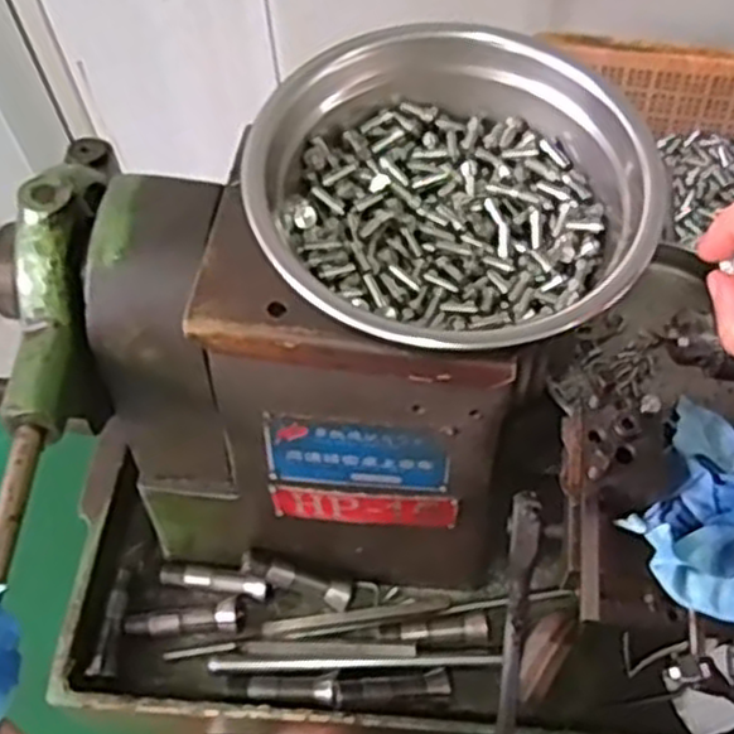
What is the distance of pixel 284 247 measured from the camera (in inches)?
14.27

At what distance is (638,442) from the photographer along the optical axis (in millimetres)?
420

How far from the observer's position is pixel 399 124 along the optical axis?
43.1 centimetres

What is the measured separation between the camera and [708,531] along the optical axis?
1.292 ft

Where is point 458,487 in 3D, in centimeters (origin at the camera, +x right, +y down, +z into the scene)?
(5.4, 6.9, 51.4)

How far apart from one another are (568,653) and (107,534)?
329mm

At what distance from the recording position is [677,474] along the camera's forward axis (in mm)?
424

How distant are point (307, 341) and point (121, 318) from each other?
0.098 meters

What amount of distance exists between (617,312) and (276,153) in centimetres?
25.7

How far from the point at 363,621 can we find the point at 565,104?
0.371 metres

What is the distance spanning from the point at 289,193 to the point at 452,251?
0.254ft

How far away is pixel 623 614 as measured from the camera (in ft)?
1.482

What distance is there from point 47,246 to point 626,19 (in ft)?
1.998

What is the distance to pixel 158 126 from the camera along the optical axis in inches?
40.32

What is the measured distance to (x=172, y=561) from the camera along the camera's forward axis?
0.645 m

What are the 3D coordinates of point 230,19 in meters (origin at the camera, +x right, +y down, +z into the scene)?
(-0.122, -0.319, 0.871)

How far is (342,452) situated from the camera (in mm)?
495

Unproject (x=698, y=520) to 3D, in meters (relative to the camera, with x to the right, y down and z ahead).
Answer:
(0.158, 0.073, 0.414)
